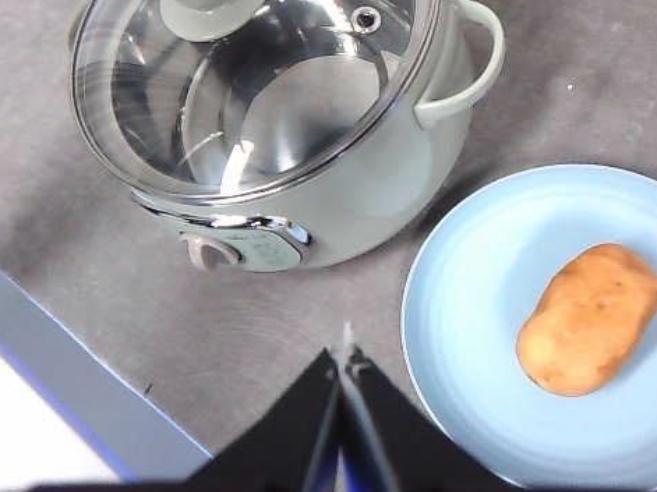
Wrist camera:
the brown potato len - 9 cm
distant one of the brown potato, the lid - The lid
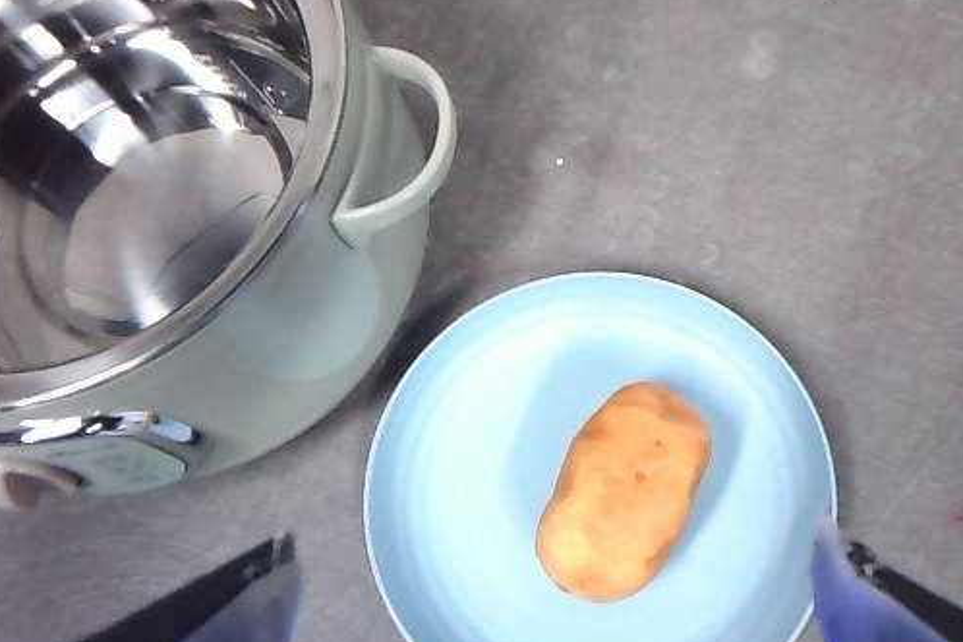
distant one of the brown potato, the plate - The plate
